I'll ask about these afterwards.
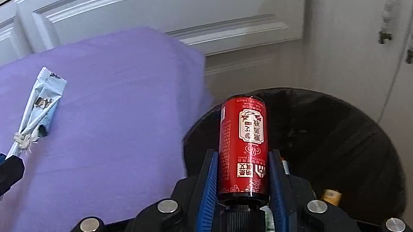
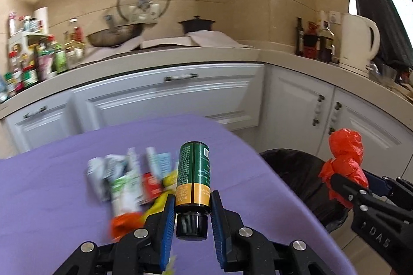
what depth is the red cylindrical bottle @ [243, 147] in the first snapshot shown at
11.3 centimetres
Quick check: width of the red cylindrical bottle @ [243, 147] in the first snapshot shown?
2.3 centimetres
